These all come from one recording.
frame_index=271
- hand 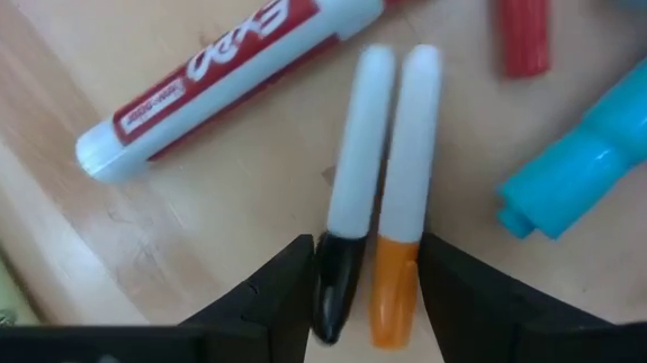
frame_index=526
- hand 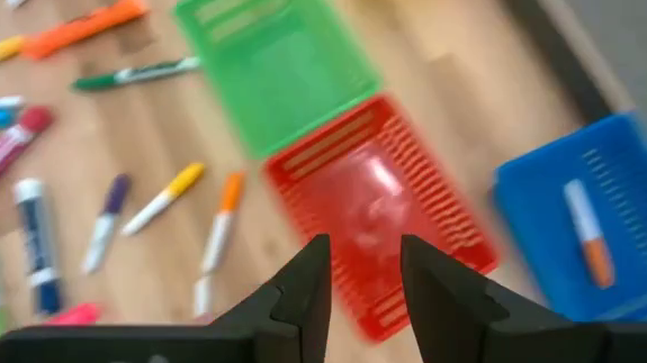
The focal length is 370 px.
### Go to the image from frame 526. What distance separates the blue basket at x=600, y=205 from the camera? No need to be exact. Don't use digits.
three hundred four millimetres

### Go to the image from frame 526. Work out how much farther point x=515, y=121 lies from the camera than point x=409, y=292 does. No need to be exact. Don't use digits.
two hundred thirty millimetres

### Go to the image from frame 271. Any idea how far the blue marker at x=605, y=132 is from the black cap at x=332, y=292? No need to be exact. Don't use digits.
seventy-five millimetres

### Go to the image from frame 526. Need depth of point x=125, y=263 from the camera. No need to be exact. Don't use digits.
three hundred twenty-four millimetres

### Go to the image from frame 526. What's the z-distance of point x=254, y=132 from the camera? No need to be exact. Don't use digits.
three hundred twenty-eight millimetres

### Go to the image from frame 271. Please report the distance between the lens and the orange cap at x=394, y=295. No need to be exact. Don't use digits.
ninety-seven millimetres

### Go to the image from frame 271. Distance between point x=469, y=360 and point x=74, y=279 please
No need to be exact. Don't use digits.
one hundred forty-two millimetres

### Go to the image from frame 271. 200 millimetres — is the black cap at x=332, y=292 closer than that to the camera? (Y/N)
Y

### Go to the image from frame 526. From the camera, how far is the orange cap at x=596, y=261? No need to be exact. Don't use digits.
two hundred eighty-nine millimetres

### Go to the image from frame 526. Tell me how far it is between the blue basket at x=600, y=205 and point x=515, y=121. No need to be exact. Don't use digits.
ninety-nine millimetres

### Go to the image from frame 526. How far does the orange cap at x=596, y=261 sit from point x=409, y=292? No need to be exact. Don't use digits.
two hundred eighty-two millimetres

